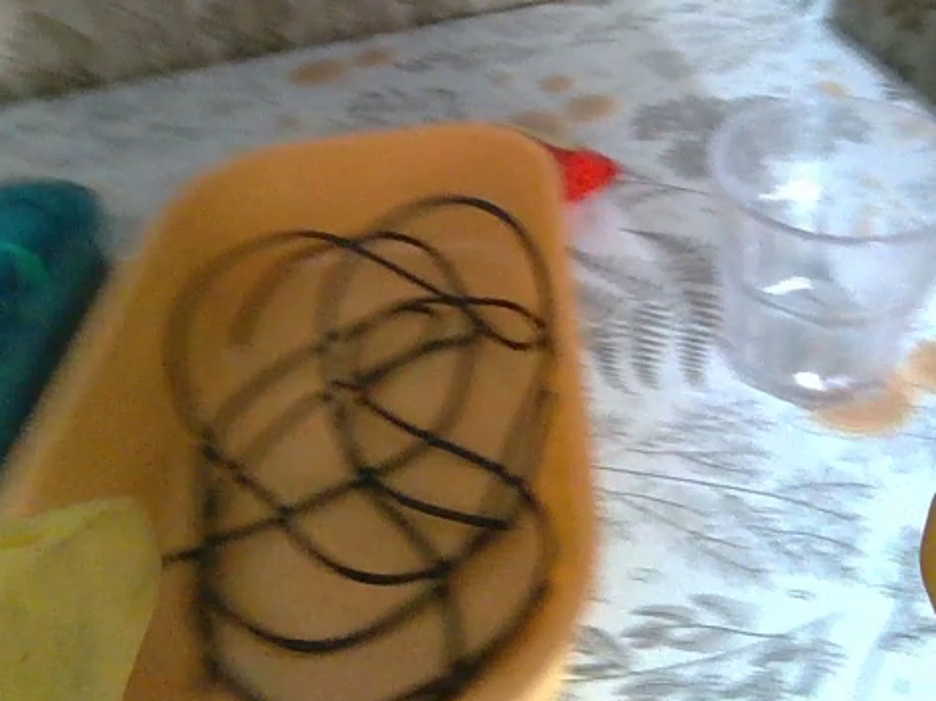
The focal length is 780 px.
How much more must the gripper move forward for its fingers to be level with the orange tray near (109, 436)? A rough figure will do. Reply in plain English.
To be level with the orange tray, the gripper must still advance 0.14 m.
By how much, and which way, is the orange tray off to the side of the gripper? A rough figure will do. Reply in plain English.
The lateral shift required before the jaws line up with the orange tray is 0.14 m to the left.
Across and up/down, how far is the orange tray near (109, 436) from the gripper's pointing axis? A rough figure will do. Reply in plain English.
The alignment correction needed for the orange tray near (109, 436) in the end effector's frame is 0.14 m to the left and 0.10 m down.
